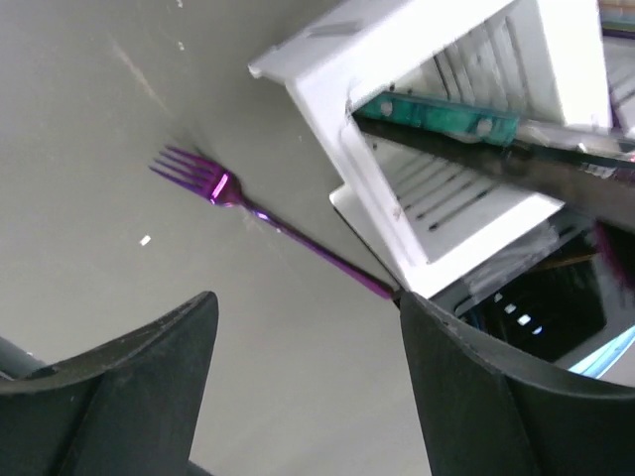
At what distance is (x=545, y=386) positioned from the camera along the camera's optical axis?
60mm

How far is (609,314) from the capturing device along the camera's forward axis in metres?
0.208

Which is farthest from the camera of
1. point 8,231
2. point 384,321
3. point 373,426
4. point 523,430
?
point 373,426

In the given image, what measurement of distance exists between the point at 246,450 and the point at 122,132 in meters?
0.309

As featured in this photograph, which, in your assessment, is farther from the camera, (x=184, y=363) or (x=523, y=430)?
(x=184, y=363)

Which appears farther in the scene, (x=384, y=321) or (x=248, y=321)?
(x=384, y=321)

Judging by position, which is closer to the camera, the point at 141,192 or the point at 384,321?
the point at 141,192

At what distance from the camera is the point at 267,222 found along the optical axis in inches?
10.90

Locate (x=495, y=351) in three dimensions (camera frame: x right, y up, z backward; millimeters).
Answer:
(40, -24, -86)

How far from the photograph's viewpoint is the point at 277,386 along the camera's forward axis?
0.347 metres

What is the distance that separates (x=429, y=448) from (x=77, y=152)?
236mm

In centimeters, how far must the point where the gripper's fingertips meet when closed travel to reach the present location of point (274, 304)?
16.6

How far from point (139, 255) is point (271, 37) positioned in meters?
0.164

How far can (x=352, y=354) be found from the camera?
1.165 feet

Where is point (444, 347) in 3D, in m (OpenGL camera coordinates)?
(0.033, -0.027, -0.099)

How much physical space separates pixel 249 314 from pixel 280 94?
0.166 metres

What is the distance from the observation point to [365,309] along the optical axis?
33.7 cm

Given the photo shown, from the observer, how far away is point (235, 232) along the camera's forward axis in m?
0.274

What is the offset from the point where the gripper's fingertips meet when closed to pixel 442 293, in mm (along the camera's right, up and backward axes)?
(59, -3, -24)

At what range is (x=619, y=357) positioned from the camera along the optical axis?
18.71 inches

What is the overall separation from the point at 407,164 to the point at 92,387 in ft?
0.670

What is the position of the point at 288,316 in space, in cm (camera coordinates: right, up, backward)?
(-2.4, -6.2, -31.7)

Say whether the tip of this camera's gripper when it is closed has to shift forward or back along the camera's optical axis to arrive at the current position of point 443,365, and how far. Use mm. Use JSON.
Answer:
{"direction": "back", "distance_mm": 49}

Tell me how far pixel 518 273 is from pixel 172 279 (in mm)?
220

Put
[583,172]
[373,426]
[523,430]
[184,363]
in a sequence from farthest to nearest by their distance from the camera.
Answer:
[373,426]
[583,172]
[184,363]
[523,430]

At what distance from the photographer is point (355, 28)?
129 millimetres

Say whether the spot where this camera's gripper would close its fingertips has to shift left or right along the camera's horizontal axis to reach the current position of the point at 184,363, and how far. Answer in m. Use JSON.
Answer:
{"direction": "left", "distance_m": 0.034}
